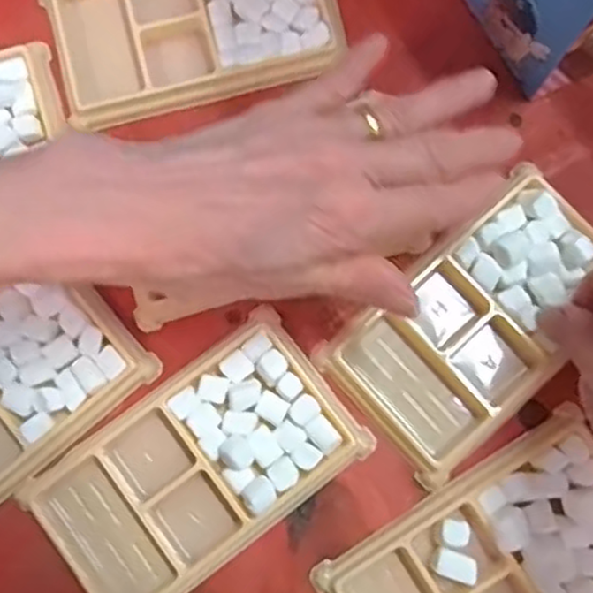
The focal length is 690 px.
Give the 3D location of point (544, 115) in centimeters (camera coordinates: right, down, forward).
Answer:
(12.0, -8.8, 33.9)

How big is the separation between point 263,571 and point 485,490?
0.331 feet

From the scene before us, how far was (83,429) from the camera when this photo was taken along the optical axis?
0.301m

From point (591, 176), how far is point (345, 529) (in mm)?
202

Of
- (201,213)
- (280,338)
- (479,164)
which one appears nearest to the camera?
(201,213)

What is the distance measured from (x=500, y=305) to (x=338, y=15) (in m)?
0.159

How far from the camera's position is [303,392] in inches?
11.78

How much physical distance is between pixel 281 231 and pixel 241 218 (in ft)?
0.046

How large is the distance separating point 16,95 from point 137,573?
0.738ft

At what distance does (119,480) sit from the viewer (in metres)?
0.289

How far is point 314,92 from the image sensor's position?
268 mm

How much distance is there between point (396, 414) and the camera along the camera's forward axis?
305 mm

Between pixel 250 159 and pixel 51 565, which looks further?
pixel 51 565

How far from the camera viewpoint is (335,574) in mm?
287

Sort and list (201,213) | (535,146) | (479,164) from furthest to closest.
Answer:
(535,146) → (479,164) → (201,213)

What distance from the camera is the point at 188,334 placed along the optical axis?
0.316m

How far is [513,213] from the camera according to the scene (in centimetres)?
31.8

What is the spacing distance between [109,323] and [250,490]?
0.096 metres

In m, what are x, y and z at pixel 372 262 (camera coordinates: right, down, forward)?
(0.028, -0.012, 0.252)

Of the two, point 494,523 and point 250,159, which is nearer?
point 250,159

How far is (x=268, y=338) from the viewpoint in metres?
0.303

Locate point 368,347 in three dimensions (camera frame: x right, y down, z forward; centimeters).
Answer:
(3.2, 2.3, 31.4)

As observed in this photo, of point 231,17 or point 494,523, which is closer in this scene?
point 494,523
